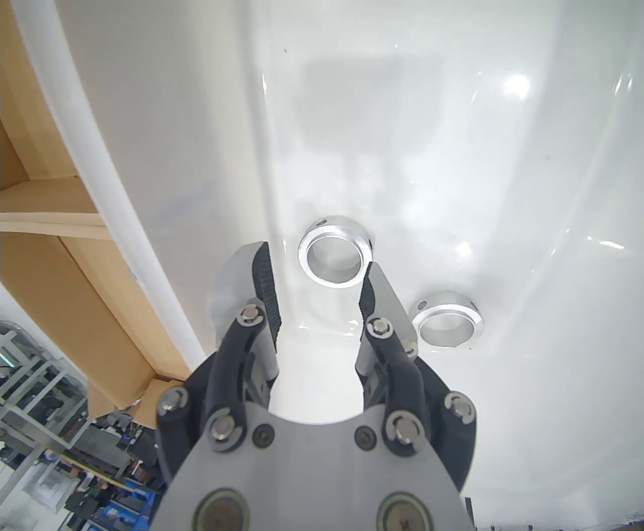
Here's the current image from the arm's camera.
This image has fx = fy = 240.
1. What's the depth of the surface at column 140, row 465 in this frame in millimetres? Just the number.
2816
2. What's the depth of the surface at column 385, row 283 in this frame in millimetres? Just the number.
114
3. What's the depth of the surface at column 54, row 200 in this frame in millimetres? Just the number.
136
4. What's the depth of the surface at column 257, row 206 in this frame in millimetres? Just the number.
161
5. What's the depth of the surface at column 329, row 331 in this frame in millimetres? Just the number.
218
